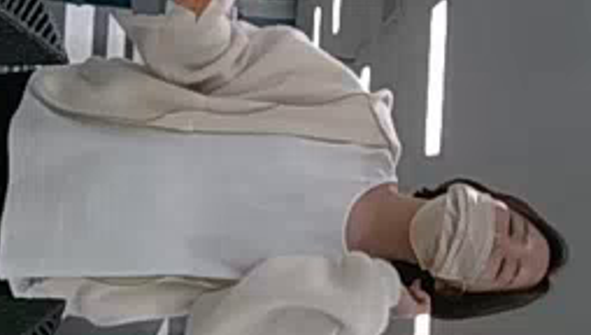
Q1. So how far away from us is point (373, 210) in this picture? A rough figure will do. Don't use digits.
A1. seventy-nine centimetres

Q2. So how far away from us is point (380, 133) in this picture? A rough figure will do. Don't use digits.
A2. eighty-one centimetres

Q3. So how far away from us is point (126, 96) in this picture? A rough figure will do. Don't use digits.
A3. seventy centimetres

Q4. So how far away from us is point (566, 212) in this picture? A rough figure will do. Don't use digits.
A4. two hundred sixty centimetres

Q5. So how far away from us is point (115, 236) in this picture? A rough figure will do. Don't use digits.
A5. sixty-eight centimetres

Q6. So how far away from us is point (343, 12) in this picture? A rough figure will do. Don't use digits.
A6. eight hundred twelve centimetres

